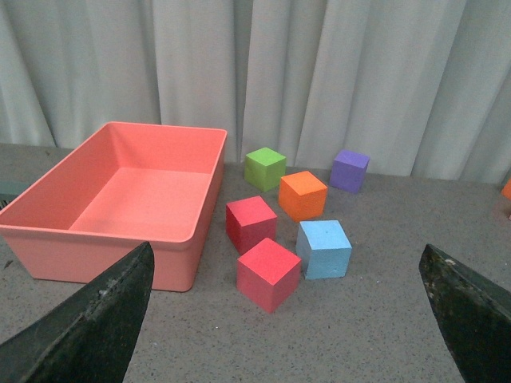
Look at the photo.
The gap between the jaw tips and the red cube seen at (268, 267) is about 11.9 inches.
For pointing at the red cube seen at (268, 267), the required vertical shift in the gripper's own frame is down.
